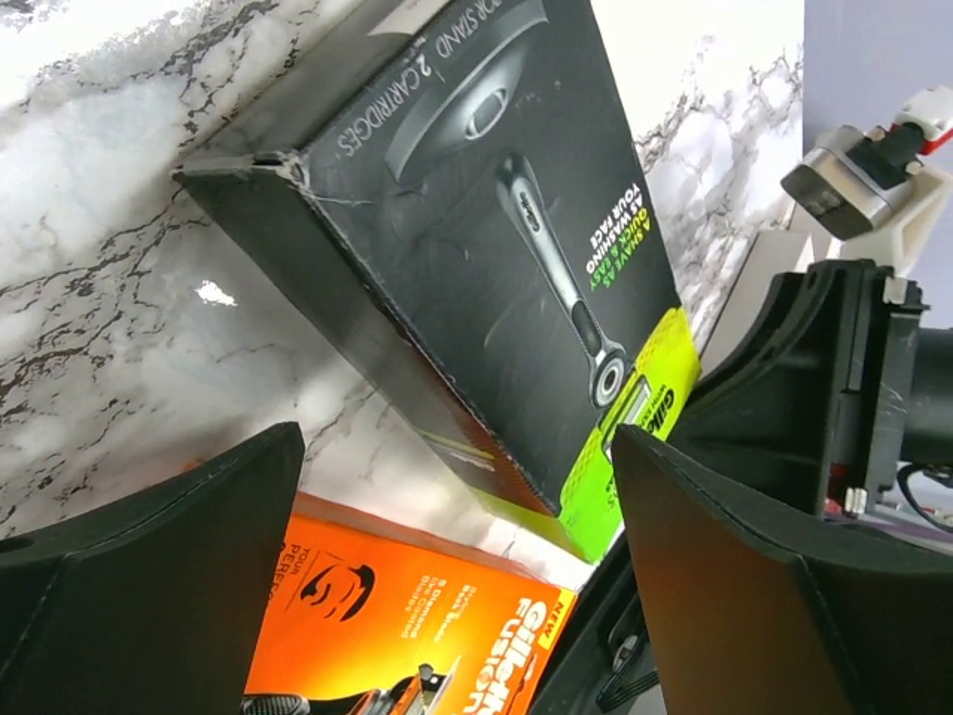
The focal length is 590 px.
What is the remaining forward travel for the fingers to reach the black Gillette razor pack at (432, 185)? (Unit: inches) 1.1 inches
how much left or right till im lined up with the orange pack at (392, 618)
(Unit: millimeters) left by 22 millimeters
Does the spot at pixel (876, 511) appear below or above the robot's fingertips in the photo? below
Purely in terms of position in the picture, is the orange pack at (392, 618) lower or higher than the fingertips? lower
